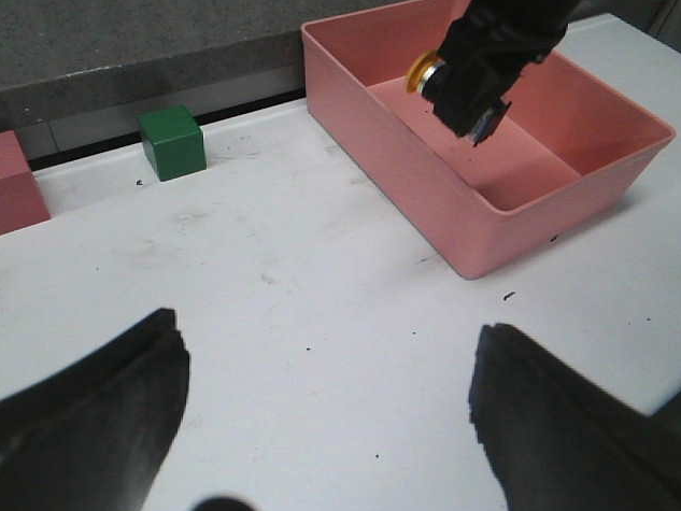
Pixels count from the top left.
what depth is the spot at (x=656, y=256) at
[inches] Just the number.

20.7

dist the spot at (x=24, y=402) to the spot at (x=370, y=412)? [inches] Just the number.

13.5

How far off is the spot at (x=370, y=412) from whoever took this picture? [inches] Just the number.

15.6

Estimate the distance from the camera to the spot at (x=338, y=36). [inches] Just the number.

22.7

